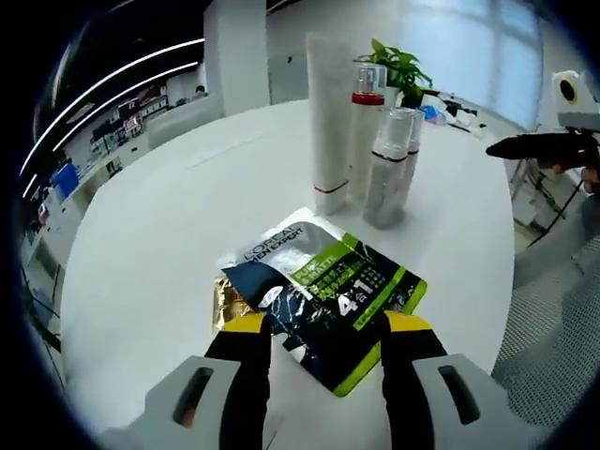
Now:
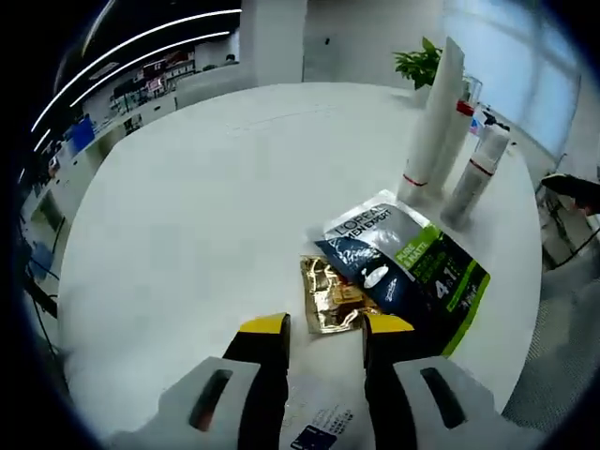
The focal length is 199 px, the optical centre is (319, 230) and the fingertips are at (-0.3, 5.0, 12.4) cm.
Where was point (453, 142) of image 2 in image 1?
[366, 137]
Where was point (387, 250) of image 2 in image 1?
[285, 270]
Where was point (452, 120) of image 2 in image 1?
[353, 114]
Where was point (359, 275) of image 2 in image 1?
[255, 296]
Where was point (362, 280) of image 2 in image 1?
[257, 301]
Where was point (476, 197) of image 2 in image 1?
[399, 189]
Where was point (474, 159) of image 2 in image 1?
[374, 148]
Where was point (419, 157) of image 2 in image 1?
[314, 162]
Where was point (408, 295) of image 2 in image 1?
[303, 314]
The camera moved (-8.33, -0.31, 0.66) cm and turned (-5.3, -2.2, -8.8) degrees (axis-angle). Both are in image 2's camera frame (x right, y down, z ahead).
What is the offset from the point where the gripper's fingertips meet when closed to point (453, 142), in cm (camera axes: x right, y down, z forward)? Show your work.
Match in image 1: (366, 137)
Lens distortion: too large to triangulate
Depth ≈ 17.1 cm
Right of the camera ≈ 15.2 cm
Down from the camera ≈ -10.0 cm
Offset = (right, down, depth) − fingertips = (15.2, -10.0, 17.1) − (-0.3, 5.0, 12.4) = (15.5, -15.0, 4.7) cm
Between the fingers? no
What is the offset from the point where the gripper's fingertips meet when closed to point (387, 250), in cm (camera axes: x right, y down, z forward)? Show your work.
Match in image 1: (285, 270)
Lens distortion: small
Without the rotation = (285, 270) rotated by (5.3, 2.2, 8.8) degrees = (289, 246)
Disparity in x = 289 − 387 = -98 px
Pixels from centre = 289 − 319 = -30 px
Depth = (focal length × move right − pixels from centre × move ahead) ÷ disparity = (199 × (-8.33) − (-30) × 0.66) ÷ (-98) = (-1657.67 − (-19.8)) ÷ (-98) = -1637.87 ÷ (-98) = 16.7 cm
Right of the camera ≈ 6.0 cm
Down from the camera ≈ 1.8 cm
Offset = (right, down, depth) − fingertips = (6.0, 1.8, 16.7) − (-0.3, 5.0, 12.4) = (6.3, -3.2, 4.3) cm
Between the fingers? no
